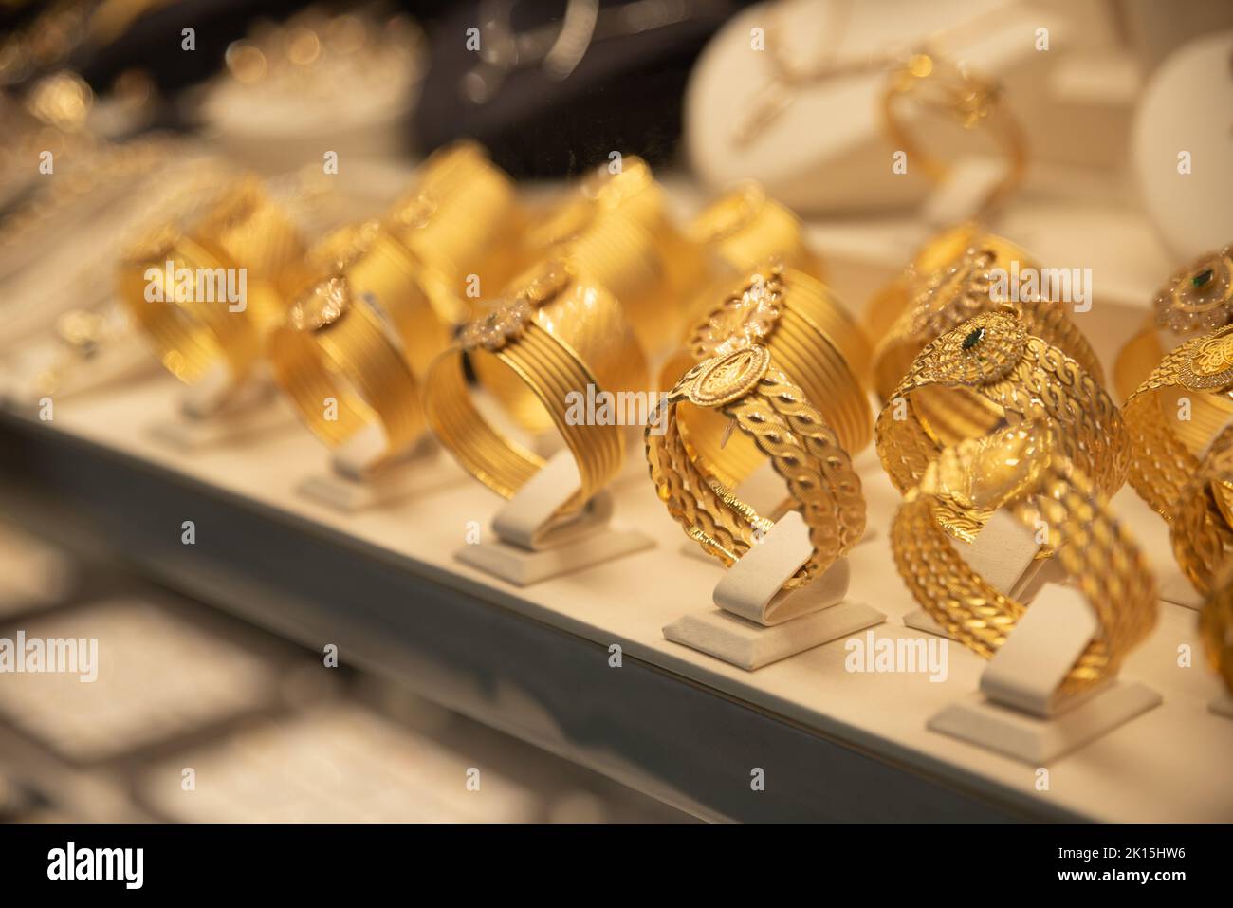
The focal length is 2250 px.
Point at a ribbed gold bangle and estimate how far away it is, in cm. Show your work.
Pixel: (1036, 505)
Edges: (923, 477), (1150, 631)
Span in the image = √((1150 - 923)² + (631 - 477)²) = 274 px
Real span ≈ 6.9 cm
Depth = focal length · real span / span in the image = 2250 · 6.9 / 274 = 56.7 cm
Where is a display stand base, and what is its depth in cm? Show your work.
Pixel: (1042, 731)
Edges: (933, 731), (1160, 701)
Span in the image = √((1160 - 933)² + (731 - 701)²) = 229 px
Real span ≈ 5.5 cm
Depth = focal length · real span / span in the image = 2250 · 5.5 / 229 = 54.0 cm
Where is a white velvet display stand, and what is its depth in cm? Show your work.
Pixel: (1037, 678)
Edges: (1018, 758), (1072, 590)
Span in the image = √((1072 - 1018)² + (758 - 590)²) = 176 px
Real span ≈ 4.3 cm
Depth = focal length · real span / span in the image = 2250 · 4.3 / 176 = 55.0 cm
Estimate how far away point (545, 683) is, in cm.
64.9
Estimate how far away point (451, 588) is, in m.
0.683
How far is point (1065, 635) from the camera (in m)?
0.539
